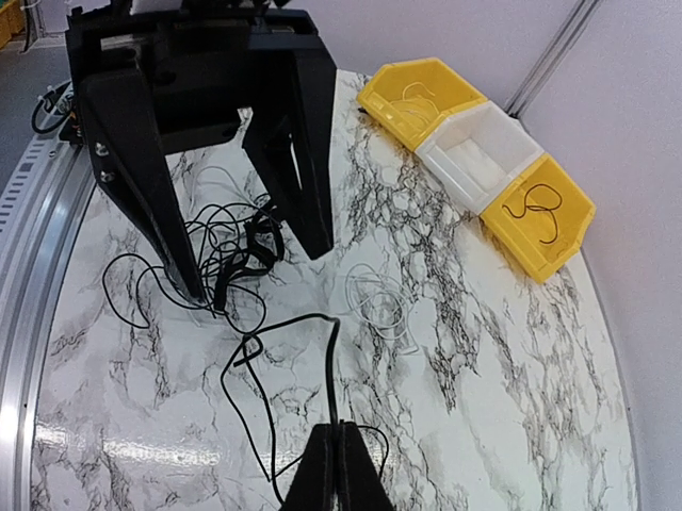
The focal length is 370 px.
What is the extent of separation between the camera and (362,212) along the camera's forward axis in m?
0.426

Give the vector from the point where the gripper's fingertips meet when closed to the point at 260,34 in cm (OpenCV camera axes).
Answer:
(-2.8, -13.4, 2.6)

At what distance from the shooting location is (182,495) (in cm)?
23.1

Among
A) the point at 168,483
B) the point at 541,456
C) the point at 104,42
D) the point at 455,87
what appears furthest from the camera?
the point at 455,87

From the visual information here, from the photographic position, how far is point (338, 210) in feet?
1.371

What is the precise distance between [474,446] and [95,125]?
0.384 m

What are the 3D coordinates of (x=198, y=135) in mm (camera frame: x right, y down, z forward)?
(-60, -53, 153)

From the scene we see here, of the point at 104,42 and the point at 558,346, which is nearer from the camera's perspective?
the point at 104,42

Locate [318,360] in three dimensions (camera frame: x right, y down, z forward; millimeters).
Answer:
(-13, 97, 322)

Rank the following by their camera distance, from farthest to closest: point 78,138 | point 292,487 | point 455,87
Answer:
1. point 455,87
2. point 78,138
3. point 292,487

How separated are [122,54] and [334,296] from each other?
0.293m

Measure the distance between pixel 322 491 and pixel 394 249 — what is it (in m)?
0.360

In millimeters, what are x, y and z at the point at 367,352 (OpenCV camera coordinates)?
(33, 95, 338)

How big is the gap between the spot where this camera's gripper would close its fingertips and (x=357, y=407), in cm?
23.2

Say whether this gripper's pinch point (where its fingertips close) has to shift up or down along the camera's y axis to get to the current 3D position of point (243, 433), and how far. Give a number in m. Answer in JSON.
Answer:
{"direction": "down", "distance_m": 0.097}

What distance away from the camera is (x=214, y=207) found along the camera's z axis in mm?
377

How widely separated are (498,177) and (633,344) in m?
0.346

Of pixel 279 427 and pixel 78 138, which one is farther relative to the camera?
pixel 78 138

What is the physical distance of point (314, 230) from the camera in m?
0.142

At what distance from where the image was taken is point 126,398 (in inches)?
10.12

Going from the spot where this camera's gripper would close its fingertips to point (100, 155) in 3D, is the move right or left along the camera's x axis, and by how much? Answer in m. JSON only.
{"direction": "left", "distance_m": 0.089}

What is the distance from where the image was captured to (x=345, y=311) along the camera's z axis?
1.165ft

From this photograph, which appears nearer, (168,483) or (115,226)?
(168,483)

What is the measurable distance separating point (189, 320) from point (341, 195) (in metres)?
0.226

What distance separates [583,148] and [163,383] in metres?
0.729

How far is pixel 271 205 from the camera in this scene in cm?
37.8

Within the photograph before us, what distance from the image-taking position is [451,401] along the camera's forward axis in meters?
0.332
